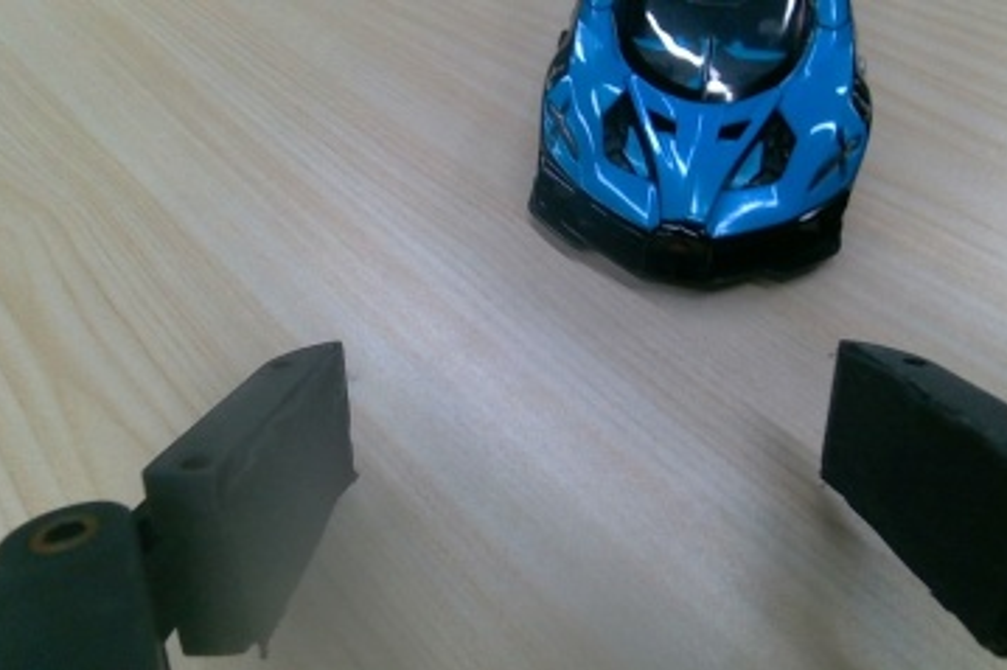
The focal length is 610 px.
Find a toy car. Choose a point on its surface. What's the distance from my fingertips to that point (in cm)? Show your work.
Where the fingertips would meet: pixel (580, 371), depth: about 11.2 cm
Toy car: pixel (708, 96), depth: about 12.7 cm
Ahead = object depth - fingertip depth = 12.7 - 11.2 = 1.5 cm
Right of the fingertips: about 2.8 cm
Down from the fingertips: about -5.6 cm
Total distance = sqrt(ahead^2 + right^2 + down^2) = sqrt(1.5^2 + 2.8^2 + (-5.6)^2) = 6.4 cm
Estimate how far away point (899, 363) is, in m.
0.078
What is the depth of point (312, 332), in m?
0.129
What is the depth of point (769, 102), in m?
0.125
